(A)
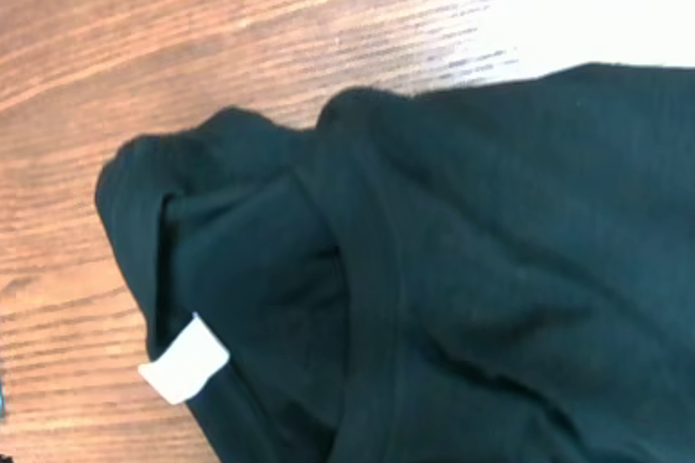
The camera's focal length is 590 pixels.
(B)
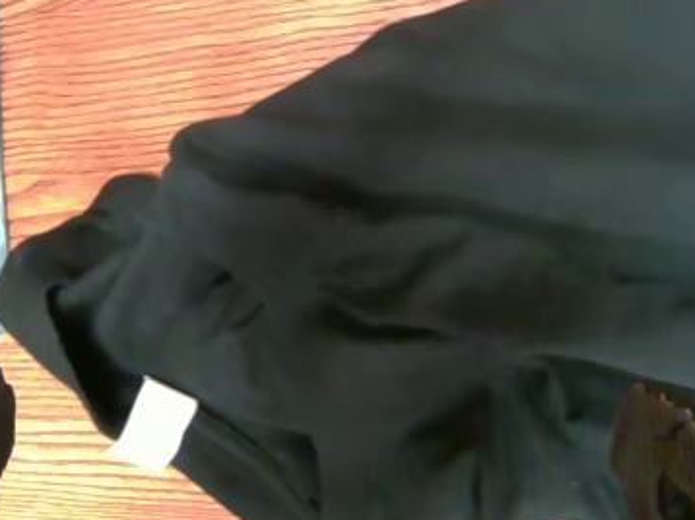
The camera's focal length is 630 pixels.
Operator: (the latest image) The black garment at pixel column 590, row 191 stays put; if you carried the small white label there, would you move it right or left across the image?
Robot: Right
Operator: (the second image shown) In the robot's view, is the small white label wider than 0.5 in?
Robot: Yes
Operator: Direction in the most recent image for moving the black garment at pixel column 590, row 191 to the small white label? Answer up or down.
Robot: Down
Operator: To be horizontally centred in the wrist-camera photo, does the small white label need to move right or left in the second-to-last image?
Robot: Right
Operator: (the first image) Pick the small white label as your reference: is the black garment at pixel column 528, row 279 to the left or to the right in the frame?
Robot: Right
